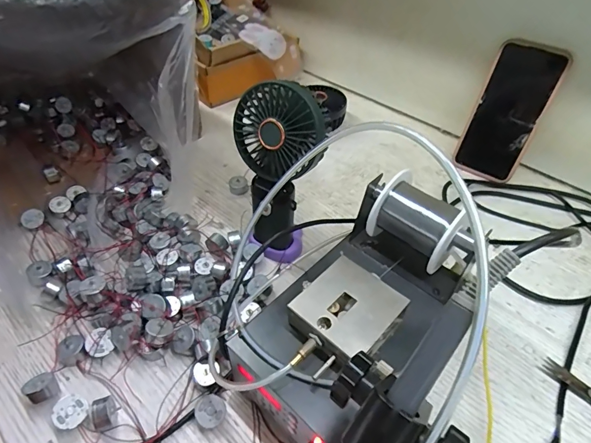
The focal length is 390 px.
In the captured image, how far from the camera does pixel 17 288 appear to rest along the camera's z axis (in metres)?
0.38

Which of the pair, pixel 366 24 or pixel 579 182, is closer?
pixel 579 182

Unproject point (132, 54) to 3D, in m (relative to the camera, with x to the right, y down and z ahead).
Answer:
(-0.221, -0.227, 0.527)

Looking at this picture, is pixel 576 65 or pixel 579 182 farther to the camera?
pixel 579 182

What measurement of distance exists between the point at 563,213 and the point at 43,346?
0.58m

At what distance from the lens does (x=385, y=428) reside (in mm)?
172

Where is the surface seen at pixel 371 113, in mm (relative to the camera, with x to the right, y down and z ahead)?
(125, -177, 638)

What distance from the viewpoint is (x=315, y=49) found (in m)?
0.69

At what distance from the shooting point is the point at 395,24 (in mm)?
590

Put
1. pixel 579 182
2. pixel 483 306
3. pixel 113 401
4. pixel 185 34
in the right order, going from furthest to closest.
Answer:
pixel 579 182 → pixel 185 34 → pixel 113 401 → pixel 483 306

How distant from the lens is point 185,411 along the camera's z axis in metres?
0.32

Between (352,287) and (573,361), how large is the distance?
0.23m

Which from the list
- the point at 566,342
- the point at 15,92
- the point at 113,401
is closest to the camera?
the point at 113,401

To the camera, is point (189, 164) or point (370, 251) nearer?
point (370, 251)

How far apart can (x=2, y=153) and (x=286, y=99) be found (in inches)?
17.22

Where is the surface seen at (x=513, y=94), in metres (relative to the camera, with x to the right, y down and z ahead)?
(0.385, -0.224, 0.689)

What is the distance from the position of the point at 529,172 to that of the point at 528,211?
0.261 ft

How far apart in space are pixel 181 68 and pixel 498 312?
1.375 feet

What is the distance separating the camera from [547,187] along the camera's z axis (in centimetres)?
51.8

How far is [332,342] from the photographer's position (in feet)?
0.88

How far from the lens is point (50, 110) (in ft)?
1.80

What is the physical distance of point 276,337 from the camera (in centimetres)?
29.6

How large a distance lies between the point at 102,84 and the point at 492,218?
58.4 centimetres
